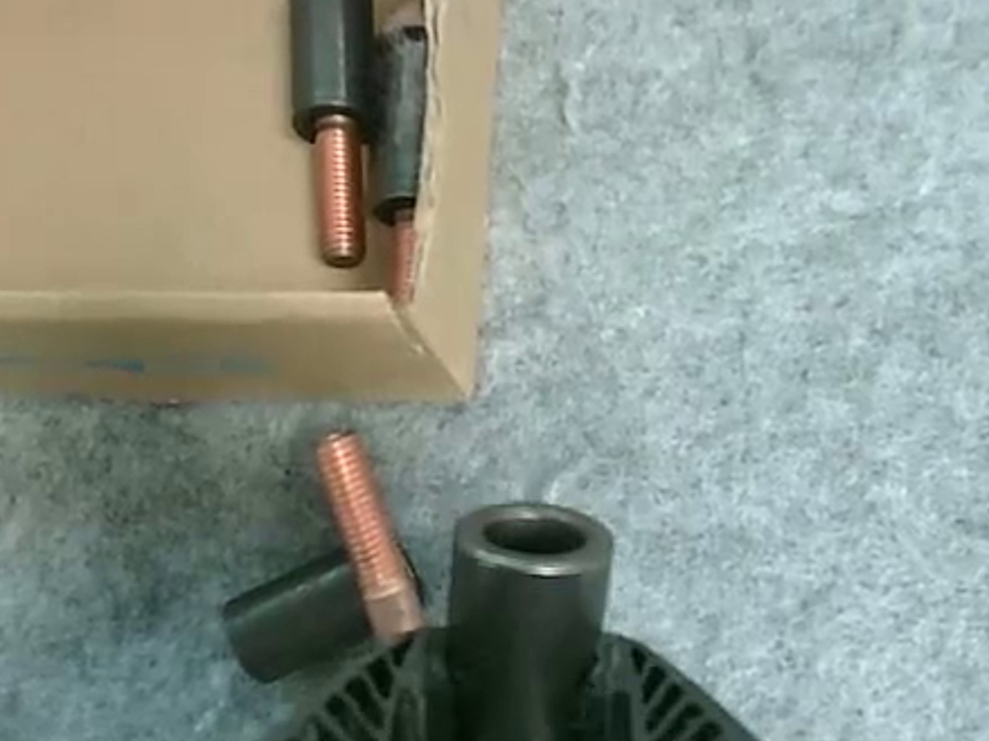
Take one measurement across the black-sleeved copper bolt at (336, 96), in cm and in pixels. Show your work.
True size ≈ 1.7 cm
Edge pixels: (291, 96), (372, 96)
Apparent size = 372 - 291 = 81 px
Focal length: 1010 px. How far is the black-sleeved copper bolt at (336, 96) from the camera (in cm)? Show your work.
Distance from the camera = focal length * true size / apparent size = 1010 * 1.7 / 81 = 21.2 cm
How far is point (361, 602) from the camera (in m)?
0.189
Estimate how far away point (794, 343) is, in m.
0.200
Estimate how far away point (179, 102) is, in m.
0.232
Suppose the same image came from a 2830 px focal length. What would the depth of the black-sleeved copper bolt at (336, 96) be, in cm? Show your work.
Distance from the camera = focal length * true size / apparent size = 2830 * 1.7 / 81 = 59.4 cm
